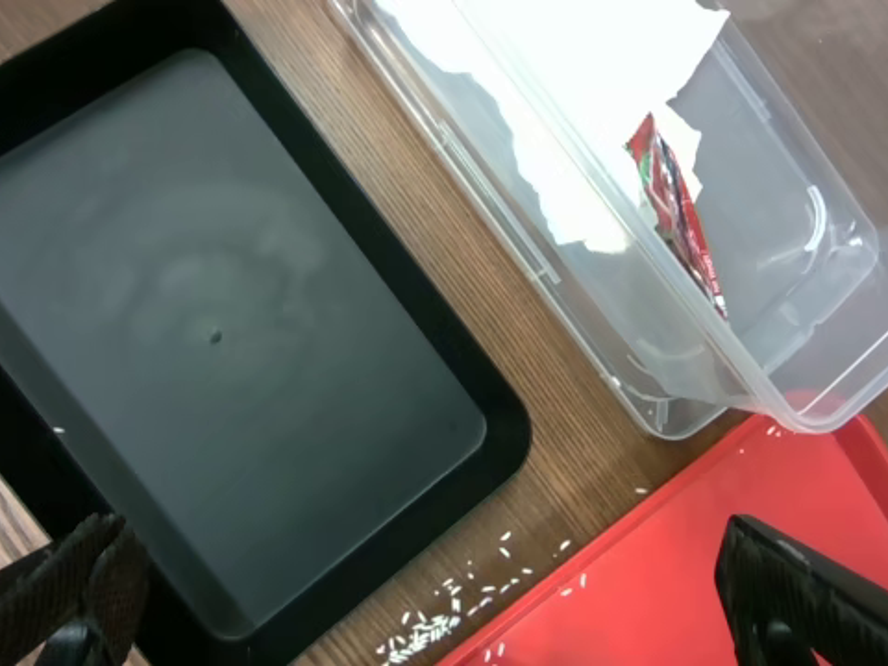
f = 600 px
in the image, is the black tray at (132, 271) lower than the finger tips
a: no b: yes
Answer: a
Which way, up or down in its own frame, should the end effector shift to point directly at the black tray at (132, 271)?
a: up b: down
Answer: b
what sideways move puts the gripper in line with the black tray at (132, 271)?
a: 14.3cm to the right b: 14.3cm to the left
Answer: b
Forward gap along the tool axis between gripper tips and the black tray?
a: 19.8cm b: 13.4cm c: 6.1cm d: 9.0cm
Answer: a
